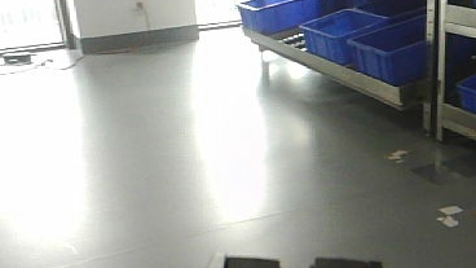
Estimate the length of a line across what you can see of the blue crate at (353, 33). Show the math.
Physical span ~ 36.7 cm
Endpoints: (309, 49), (385, 22)
Span in pixels = sqrt((385 - 309)**2 + (49 - 22)**2) = 81 px
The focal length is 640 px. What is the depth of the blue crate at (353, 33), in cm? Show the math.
Distance = focal length * physical span / span in pixels = 640 * 36.7 / 81 = 290.0 cm
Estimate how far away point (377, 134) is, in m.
2.713
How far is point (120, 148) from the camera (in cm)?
299.9
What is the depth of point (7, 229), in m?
2.184
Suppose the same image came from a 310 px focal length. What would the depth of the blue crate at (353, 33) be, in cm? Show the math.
Distance = focal length * physical span / span in pixels = 310 * 36.7 / 81 = 140.5 cm
